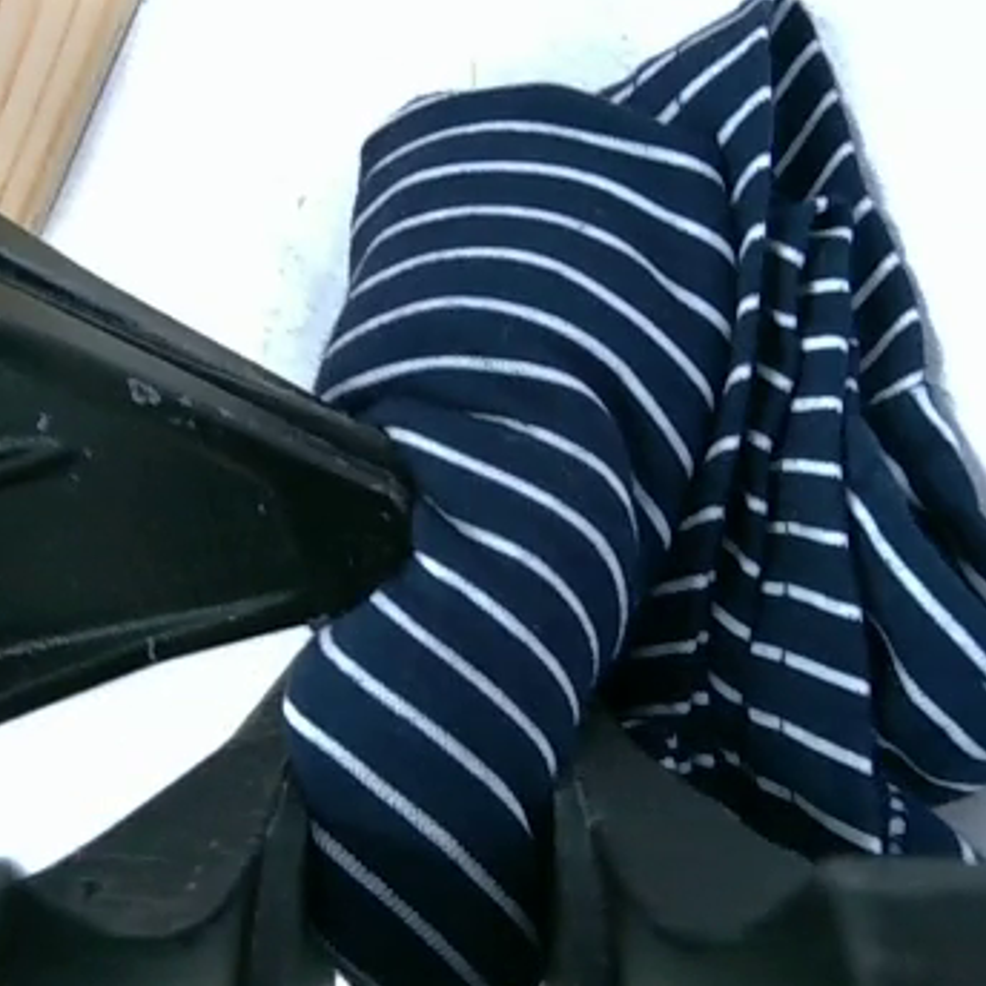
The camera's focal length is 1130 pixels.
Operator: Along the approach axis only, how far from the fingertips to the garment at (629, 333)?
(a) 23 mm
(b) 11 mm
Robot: b
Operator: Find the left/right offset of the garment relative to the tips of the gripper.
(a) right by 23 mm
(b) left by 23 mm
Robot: a
